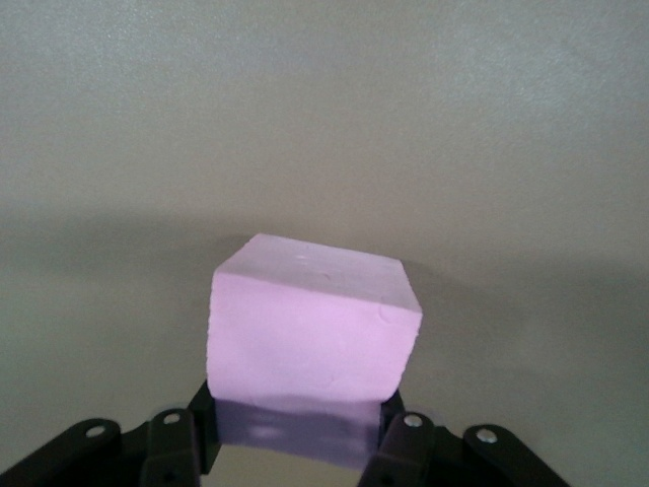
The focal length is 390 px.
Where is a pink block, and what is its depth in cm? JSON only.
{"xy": [314, 324], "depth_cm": 11.8}
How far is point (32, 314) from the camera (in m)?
0.213
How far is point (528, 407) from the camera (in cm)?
20.8
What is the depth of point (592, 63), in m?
0.167
